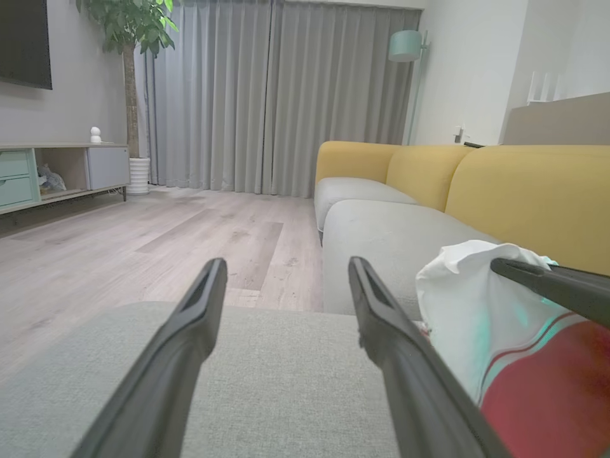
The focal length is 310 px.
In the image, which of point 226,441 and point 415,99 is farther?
point 415,99

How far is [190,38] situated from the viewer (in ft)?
10.91

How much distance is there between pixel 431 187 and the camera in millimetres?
1789

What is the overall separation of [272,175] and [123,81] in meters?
1.80

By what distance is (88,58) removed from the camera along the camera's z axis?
2.49 metres

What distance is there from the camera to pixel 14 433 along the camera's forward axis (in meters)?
0.21

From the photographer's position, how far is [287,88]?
3.45 m

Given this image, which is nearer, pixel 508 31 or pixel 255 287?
pixel 255 287

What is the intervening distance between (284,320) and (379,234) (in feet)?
1.92

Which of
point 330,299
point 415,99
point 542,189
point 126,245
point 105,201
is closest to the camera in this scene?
point 330,299

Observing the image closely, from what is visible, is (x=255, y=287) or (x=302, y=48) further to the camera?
(x=302, y=48)

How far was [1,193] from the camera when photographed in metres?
1.51

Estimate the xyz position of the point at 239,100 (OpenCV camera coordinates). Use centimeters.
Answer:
(-73.1, -143.6, 347.3)

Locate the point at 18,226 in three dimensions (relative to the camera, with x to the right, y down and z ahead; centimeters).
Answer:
(-177.5, -2.2, 176.2)

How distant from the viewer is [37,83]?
6.324ft

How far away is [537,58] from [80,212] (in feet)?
9.85

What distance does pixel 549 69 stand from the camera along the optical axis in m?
1.66

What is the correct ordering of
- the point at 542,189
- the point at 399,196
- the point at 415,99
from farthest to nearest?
the point at 415,99 > the point at 399,196 > the point at 542,189

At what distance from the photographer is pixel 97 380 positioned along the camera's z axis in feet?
0.90

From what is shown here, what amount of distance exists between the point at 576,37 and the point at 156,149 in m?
3.70

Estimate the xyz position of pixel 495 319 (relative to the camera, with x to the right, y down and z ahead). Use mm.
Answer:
(126, 60, 208)

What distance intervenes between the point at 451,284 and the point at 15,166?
2204 millimetres

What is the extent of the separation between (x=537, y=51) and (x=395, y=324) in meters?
2.17
